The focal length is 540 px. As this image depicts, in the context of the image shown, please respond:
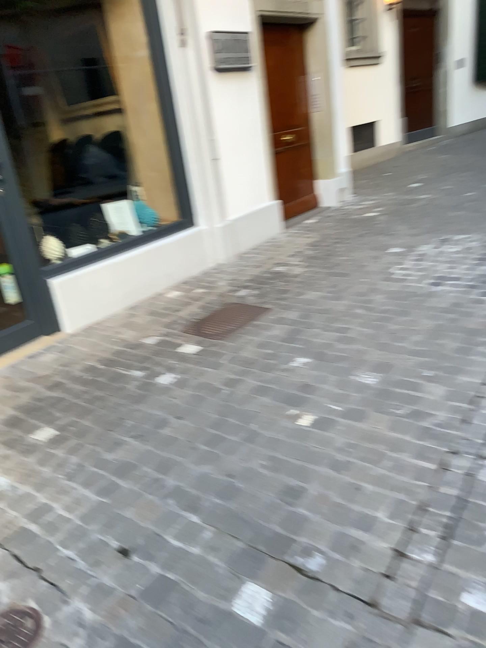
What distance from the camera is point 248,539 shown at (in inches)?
67.6

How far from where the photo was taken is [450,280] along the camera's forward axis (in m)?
3.54

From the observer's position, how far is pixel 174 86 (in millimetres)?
4062

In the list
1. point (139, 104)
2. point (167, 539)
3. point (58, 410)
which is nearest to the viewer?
point (167, 539)

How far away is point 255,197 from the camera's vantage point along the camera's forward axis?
492 cm

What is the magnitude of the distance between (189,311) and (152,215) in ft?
4.27

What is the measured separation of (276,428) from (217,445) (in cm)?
26

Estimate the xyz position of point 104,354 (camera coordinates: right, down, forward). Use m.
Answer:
(-0.81, 0.22, 3.16)

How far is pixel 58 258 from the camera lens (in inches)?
141

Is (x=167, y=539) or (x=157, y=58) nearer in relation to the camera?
(x=167, y=539)

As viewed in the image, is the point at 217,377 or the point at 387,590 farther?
the point at 217,377

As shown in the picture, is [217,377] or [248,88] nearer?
[217,377]

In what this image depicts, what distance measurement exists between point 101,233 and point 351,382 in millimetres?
2565

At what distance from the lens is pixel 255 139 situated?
4.81 m

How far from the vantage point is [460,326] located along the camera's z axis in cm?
292

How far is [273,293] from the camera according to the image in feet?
12.4

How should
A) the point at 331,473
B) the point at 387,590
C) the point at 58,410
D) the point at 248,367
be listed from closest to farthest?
the point at 387,590 < the point at 331,473 < the point at 58,410 < the point at 248,367

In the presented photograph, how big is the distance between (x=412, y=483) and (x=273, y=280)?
2344 mm

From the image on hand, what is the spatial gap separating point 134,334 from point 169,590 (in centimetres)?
200

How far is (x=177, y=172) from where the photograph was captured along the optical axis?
4328 millimetres

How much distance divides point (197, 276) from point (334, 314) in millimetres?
1435

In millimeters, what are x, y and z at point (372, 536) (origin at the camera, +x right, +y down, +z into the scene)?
(401, 677, 1660)

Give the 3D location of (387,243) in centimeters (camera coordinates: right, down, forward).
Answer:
(122, -62, 450)
